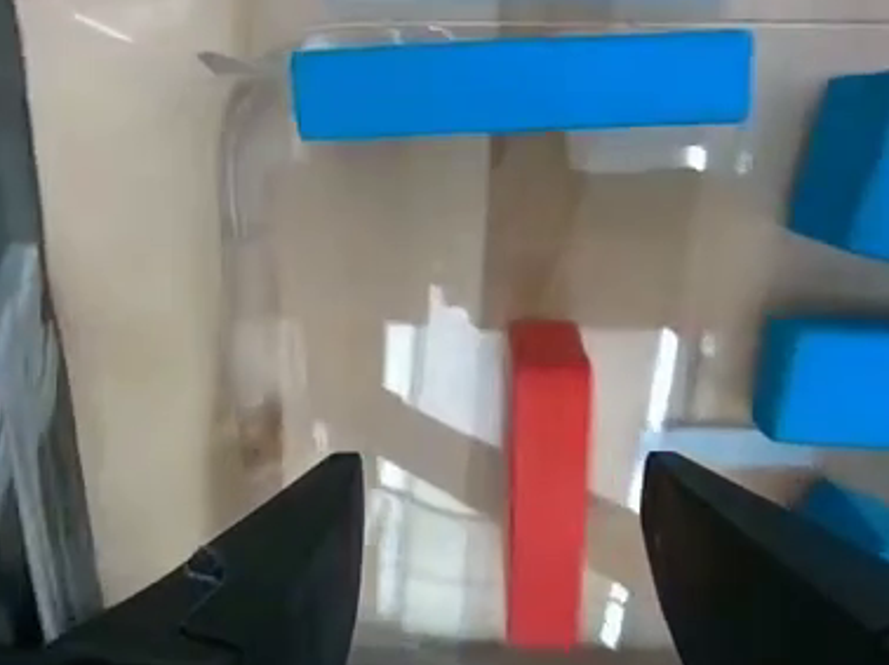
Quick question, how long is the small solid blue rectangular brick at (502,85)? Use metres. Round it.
Around 0.07 metres
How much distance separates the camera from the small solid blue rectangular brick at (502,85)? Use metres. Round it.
Around 0.13 metres
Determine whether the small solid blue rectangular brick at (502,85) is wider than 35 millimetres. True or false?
False
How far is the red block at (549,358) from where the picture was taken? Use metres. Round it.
Around 0.14 metres
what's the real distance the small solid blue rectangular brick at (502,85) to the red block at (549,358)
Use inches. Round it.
Around 2 inches
